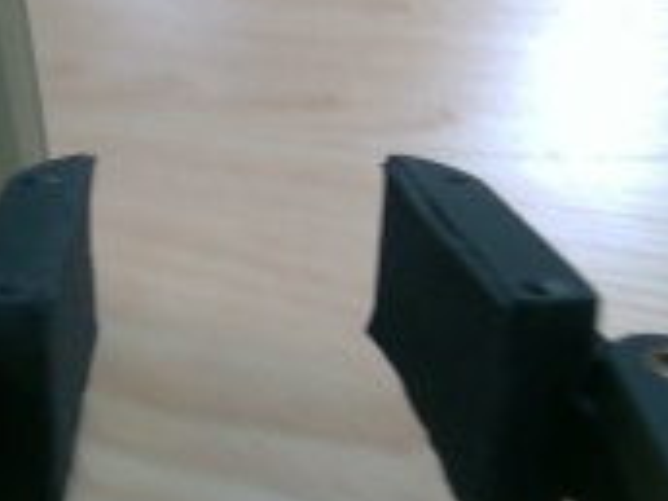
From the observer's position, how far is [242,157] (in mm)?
234

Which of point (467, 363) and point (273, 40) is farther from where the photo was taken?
point (273, 40)

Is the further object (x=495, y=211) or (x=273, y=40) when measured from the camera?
(x=273, y=40)

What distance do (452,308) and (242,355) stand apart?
104mm

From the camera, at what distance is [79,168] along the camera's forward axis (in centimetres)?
10.1

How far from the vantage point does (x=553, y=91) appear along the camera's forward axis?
0.839 feet

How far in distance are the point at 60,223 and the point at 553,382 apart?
0.163ft

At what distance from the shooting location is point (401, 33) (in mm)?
278

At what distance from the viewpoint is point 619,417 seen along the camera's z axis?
76 millimetres

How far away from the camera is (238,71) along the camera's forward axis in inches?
10.37

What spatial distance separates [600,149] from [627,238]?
0.033 meters

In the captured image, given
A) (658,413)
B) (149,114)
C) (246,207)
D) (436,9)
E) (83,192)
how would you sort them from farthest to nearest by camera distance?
(436,9), (149,114), (246,207), (83,192), (658,413)

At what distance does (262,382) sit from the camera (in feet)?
0.597

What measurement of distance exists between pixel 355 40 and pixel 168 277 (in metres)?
0.115

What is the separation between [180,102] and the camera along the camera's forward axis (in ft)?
0.828

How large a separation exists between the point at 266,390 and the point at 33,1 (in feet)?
0.644

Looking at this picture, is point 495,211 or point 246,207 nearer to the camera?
point 495,211

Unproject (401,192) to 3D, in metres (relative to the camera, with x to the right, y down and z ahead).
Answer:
(0.007, -0.007, 0.100)

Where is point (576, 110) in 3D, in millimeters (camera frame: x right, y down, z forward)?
(66, -39, 249)

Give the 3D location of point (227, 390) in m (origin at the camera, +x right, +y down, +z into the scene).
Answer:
(-0.023, 0.029, 0.180)

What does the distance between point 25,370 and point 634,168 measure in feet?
0.627

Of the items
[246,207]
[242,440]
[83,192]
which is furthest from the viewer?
[246,207]

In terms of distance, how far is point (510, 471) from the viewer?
3.37 inches
